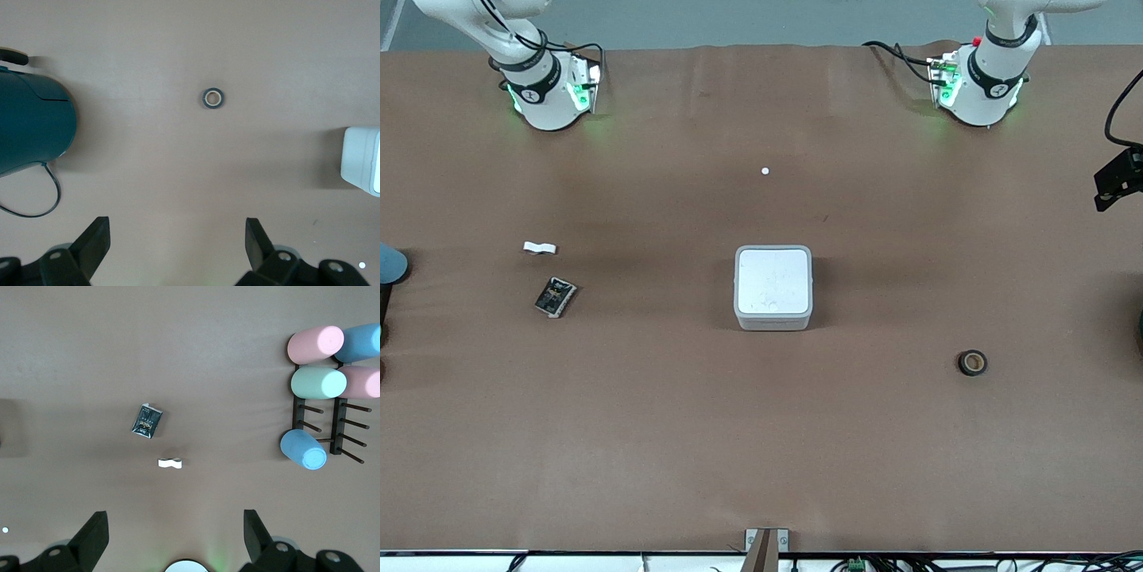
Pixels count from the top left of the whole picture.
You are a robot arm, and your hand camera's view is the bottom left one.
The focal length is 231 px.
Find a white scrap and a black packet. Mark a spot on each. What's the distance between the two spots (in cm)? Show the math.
White scrap: pixel (170, 463), depth ≈ 62.5 cm
Black packet: pixel (147, 421), depth ≈ 58.1 cm
Gap across the image ≈ 12.4 cm
Depth gap = 62.5 − 58.1 = 4.4 cm
Total distance = √(gap across the image² + depth gap²) = √(12.4² + 4.4²) = 13.2 cm
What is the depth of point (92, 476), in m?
0.657
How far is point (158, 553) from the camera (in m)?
0.728
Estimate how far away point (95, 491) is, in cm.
66.8
